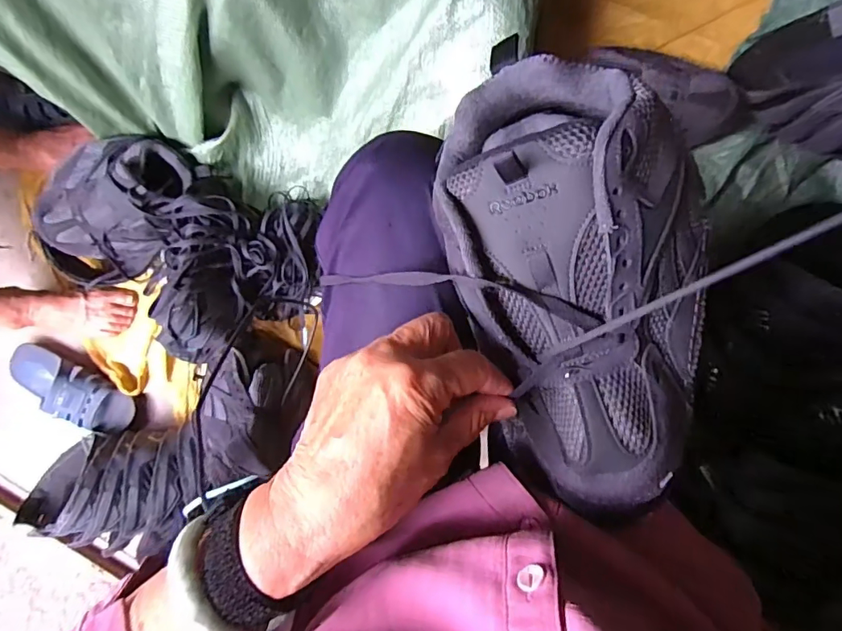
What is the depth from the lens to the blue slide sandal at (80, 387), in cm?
82.1
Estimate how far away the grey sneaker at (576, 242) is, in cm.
27.8
